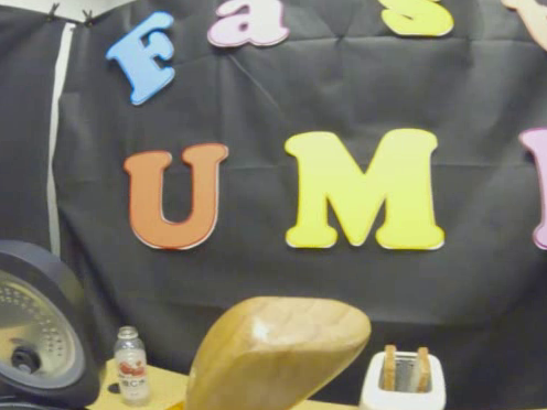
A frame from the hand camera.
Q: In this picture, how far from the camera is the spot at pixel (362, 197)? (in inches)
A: Approximately 31.3 inches.
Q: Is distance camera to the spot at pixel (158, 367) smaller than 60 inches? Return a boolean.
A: True
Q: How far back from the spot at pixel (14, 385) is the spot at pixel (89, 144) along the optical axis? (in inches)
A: Approximately 28.2 inches.
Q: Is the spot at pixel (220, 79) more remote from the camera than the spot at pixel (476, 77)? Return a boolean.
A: True
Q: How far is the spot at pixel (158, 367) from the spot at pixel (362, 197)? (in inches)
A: Approximately 29.5 inches.
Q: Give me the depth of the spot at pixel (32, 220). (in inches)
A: Approximately 38.1 inches.
